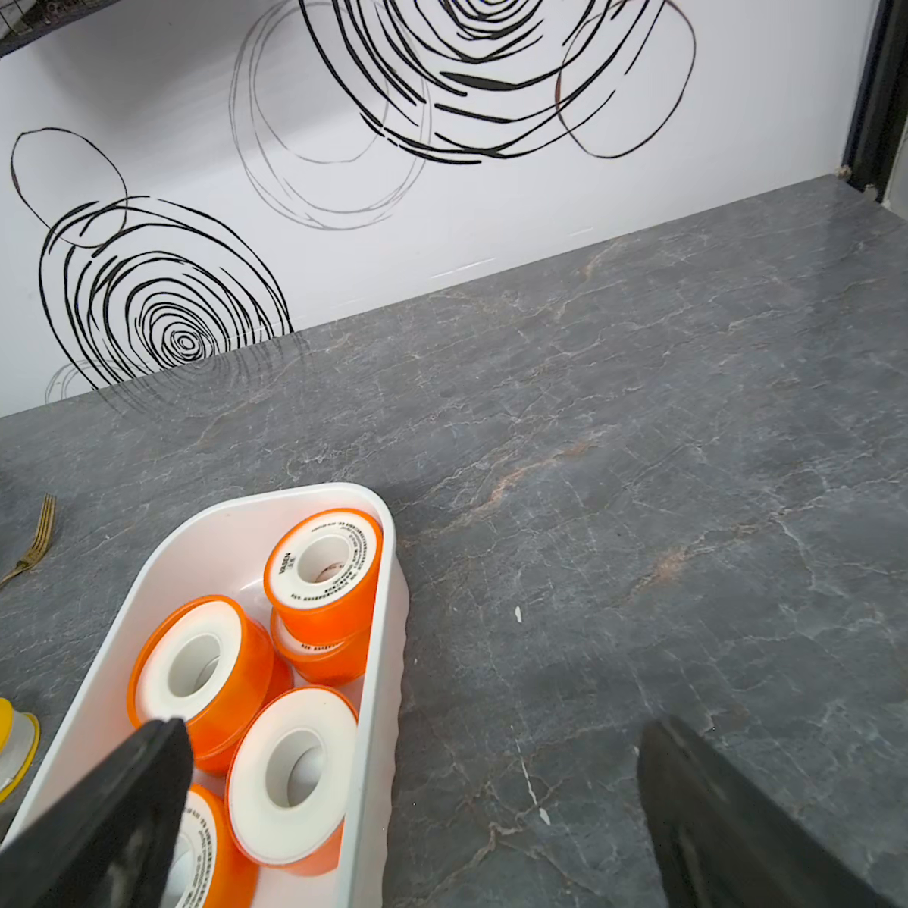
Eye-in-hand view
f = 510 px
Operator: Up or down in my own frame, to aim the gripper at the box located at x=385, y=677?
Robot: Down.
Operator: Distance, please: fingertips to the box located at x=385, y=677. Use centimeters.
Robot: Approximately 14.1 cm.
